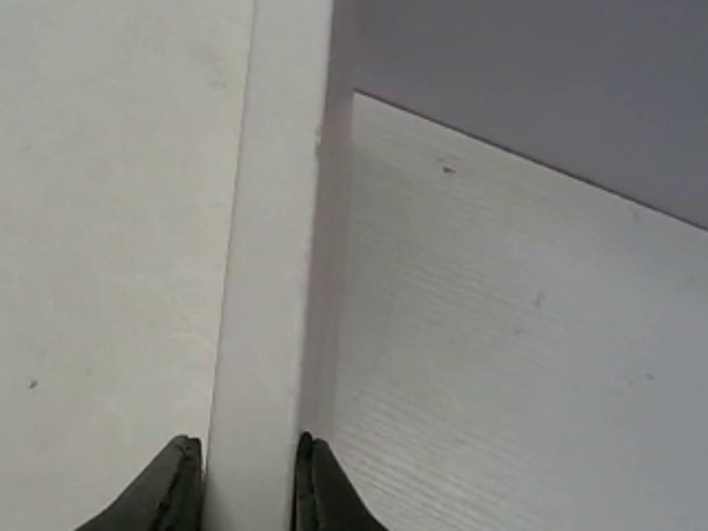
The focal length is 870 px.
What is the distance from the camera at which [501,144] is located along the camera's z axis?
454 millimetres

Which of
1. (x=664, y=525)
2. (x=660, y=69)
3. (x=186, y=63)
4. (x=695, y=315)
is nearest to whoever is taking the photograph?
(x=186, y=63)

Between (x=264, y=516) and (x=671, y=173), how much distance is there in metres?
0.339

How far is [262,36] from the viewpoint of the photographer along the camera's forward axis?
15.2cm

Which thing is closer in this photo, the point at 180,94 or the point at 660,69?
the point at 180,94

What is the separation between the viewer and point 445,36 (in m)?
0.397

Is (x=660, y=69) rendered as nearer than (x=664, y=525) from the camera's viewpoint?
Yes

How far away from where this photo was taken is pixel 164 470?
123 mm

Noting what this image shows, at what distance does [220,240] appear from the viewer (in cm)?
17.7

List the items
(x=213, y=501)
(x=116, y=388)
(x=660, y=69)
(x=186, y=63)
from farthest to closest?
(x=660, y=69), (x=186, y=63), (x=116, y=388), (x=213, y=501)

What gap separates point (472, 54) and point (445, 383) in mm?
151

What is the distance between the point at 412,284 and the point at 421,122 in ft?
0.286

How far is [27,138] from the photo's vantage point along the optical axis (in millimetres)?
184

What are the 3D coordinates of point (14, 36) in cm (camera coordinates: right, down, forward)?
(-7.5, -5.0, 19.1)

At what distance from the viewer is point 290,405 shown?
132 mm

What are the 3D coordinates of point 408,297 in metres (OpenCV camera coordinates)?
(0.026, 0.016, 0.431)

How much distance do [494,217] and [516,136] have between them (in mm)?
41

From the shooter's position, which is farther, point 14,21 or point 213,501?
point 14,21

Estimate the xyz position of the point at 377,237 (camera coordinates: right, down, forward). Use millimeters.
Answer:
(11, -13, 441)

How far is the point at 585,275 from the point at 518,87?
0.322 ft

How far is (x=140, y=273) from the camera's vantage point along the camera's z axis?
6.87 inches

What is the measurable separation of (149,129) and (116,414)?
0.061 meters

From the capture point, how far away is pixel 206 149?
183mm
